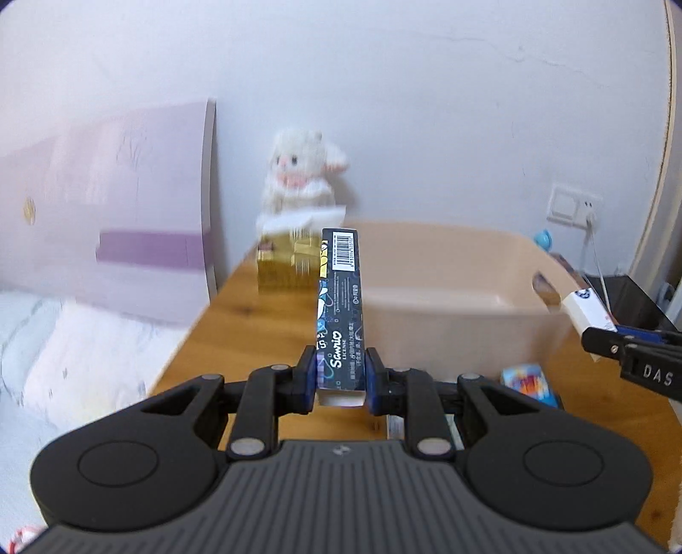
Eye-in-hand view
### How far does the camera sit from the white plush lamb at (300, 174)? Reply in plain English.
About 565 mm.

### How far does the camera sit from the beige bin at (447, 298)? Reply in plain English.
About 492 mm.

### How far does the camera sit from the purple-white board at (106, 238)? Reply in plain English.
About 675 mm.

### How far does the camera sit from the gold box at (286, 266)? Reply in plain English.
About 472 mm.

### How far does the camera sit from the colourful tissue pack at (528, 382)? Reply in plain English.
About 284 mm.

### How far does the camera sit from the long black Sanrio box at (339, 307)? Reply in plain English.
About 161 mm.

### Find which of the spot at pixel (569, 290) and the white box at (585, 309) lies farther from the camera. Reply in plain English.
I think the spot at pixel (569, 290).

